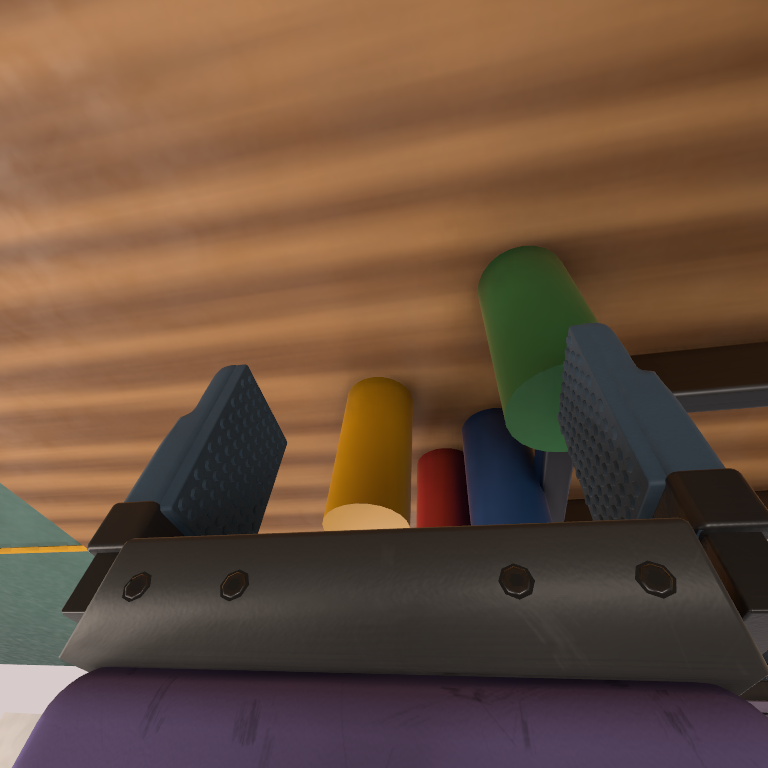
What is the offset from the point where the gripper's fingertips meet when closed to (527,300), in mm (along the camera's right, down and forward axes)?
(55, -39, 45)

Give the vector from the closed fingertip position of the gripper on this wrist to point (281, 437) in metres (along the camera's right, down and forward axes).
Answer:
(-0.044, 0.017, 0.015)

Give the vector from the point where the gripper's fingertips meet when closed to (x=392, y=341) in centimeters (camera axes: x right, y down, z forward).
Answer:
(-0.2, -3.0, 12.9)

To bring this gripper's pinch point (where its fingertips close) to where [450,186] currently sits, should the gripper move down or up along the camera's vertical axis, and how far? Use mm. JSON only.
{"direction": "up", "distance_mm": 99}

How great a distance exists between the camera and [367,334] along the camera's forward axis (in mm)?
258

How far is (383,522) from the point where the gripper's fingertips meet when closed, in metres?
0.11

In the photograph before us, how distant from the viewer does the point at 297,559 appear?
0.07 metres

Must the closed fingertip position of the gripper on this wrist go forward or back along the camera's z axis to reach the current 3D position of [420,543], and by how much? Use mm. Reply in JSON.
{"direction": "back", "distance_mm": 67}

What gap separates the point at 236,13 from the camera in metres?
0.16

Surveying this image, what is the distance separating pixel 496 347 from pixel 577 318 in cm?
3.4

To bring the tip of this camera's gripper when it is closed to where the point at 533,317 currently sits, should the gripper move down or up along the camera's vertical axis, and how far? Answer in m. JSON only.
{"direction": "up", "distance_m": 0.030}

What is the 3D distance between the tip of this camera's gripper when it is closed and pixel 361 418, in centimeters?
12.5

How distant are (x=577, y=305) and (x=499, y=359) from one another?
3.9cm

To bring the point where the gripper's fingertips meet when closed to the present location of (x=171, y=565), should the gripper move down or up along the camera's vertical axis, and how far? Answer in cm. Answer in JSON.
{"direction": "down", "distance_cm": 2.8}

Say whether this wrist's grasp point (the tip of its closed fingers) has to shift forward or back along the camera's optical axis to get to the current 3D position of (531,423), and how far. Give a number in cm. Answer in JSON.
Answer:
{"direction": "forward", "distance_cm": 2.9}

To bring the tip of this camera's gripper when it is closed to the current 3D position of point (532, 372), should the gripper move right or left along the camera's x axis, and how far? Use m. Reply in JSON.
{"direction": "right", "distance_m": 0.046}

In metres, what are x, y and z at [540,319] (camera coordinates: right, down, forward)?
(0.063, -0.026, 0.163)

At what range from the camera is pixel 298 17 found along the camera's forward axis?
0.16 m

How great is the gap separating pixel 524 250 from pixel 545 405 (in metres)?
0.10

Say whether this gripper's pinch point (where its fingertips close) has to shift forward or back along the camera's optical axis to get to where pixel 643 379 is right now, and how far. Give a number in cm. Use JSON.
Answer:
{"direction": "back", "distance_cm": 4.1}
